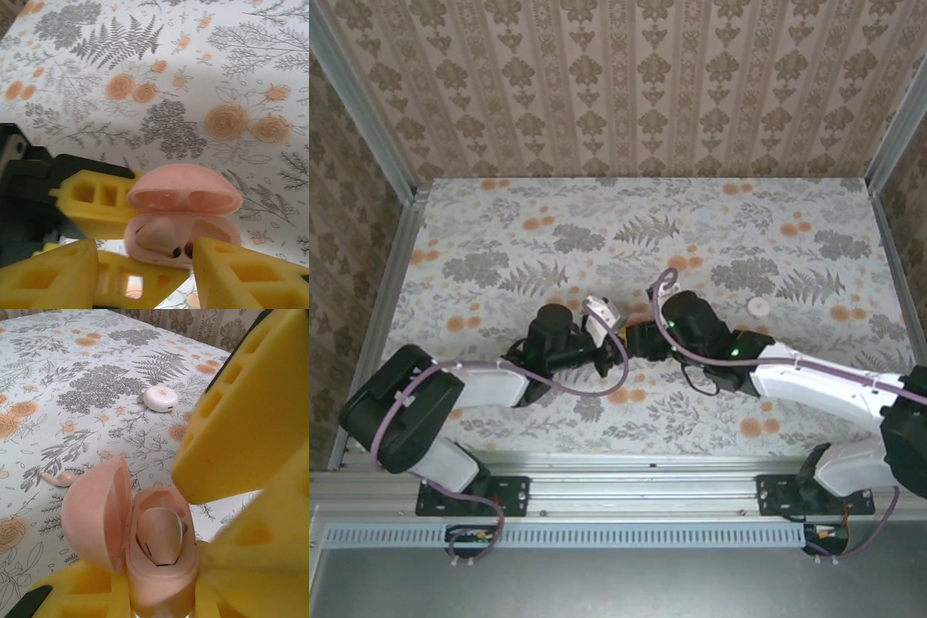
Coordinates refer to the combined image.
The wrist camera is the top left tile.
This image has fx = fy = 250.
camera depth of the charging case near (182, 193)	0.102 m
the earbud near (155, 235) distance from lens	0.101 m
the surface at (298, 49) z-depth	0.254 m
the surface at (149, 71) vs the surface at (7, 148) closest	the surface at (7, 148)
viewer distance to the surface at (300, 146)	0.220 m
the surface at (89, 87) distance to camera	0.347 m
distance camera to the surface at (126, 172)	0.123 m
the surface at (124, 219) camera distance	0.113 m
